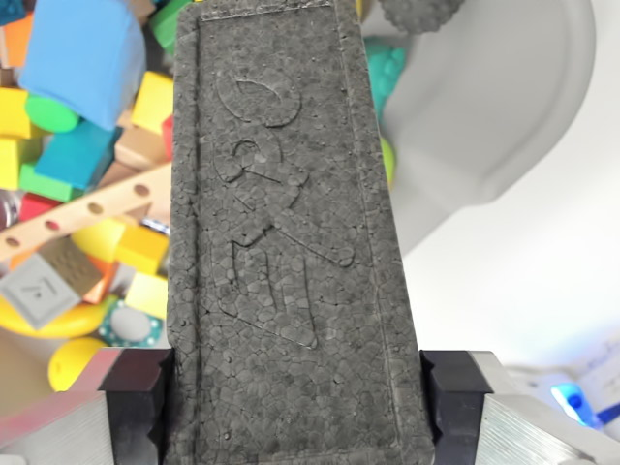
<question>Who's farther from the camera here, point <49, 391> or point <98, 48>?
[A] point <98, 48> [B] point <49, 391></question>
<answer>B</answer>
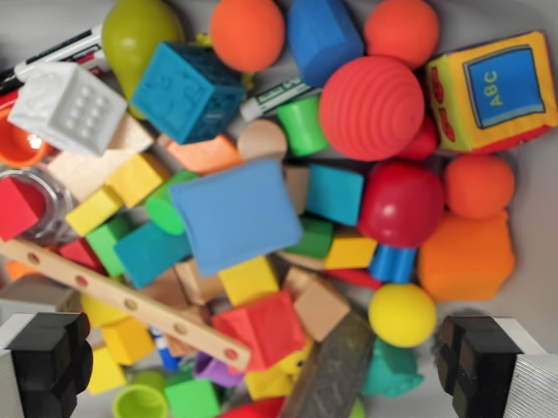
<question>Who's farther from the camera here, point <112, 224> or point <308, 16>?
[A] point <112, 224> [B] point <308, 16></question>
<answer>A</answer>
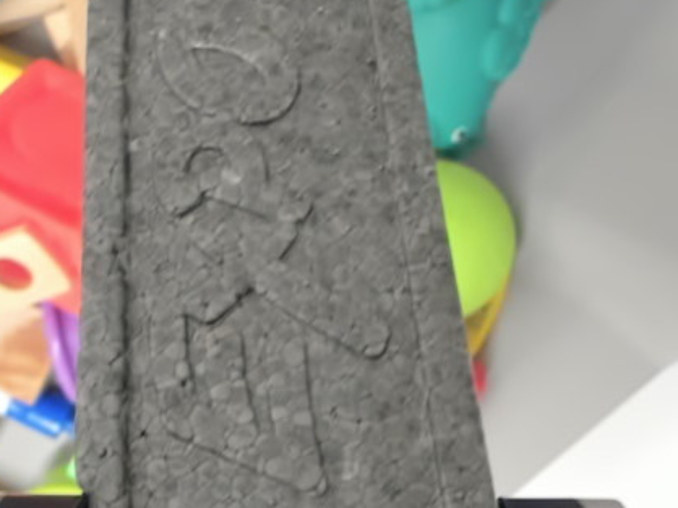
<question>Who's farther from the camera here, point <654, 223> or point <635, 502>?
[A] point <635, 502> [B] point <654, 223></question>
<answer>A</answer>
